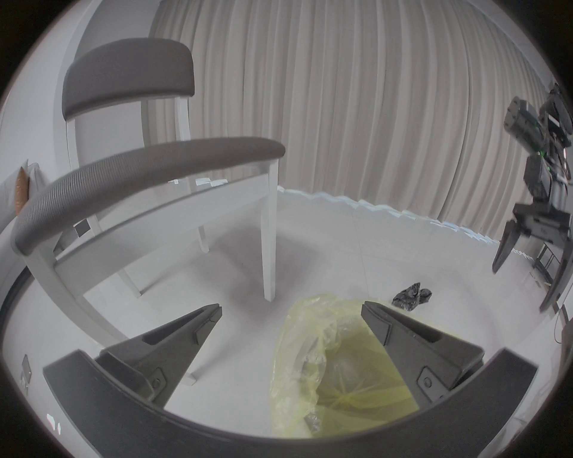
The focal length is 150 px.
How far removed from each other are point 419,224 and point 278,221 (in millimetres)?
1159

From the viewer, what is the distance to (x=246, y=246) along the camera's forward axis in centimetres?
69.6

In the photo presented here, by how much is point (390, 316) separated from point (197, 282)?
0.599 meters

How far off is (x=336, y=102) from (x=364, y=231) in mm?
991

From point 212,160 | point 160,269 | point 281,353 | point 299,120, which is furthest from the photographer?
point 299,120

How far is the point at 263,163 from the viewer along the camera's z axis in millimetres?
255

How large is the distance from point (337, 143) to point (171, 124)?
1789mm

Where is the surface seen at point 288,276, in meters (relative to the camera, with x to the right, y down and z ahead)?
(0.001, 0.176, 0.565)

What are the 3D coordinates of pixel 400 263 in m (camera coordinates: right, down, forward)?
(0.557, 0.166, 0.649)

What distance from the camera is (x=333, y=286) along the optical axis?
0.535m

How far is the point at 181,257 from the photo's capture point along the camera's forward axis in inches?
23.33

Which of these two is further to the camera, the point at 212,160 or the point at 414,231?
the point at 414,231

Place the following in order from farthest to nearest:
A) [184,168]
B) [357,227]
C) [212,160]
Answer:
1. [357,227]
2. [212,160]
3. [184,168]

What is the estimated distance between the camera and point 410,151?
36.38 inches

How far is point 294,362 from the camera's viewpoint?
150 millimetres

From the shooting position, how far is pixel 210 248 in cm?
66.3

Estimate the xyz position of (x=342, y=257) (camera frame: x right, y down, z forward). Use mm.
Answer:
(249, 126, 672)

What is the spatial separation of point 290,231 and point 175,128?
1.776m

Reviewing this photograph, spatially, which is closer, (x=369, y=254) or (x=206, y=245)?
(x=206, y=245)

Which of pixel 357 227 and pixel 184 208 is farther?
pixel 357 227

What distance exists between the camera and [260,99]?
3.453 ft

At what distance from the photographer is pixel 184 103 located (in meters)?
0.338

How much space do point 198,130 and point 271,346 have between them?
5.956 ft
